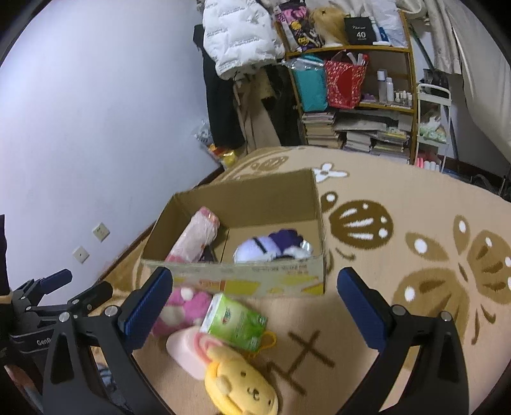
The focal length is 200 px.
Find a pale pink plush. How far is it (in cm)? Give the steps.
Location: (195, 236)
Edge pixels: (182, 232), (205, 247)
Apparent span = √((205 - 182)² + (247 - 232)²) = 27 px
Actual span ≈ 4.5 cm
Distance from the camera = focal length × actual span / apparent span = 200 × 4.5 / 27 = 33.3 cm
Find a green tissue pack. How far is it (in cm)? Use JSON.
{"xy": [238, 322], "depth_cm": 19.6}
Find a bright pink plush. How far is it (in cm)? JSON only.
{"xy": [185, 308], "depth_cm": 23.3}
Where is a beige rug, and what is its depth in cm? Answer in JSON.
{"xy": [399, 287], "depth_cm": 20.1}
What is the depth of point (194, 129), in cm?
115.4
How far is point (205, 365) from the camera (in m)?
0.16
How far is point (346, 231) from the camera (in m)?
0.30
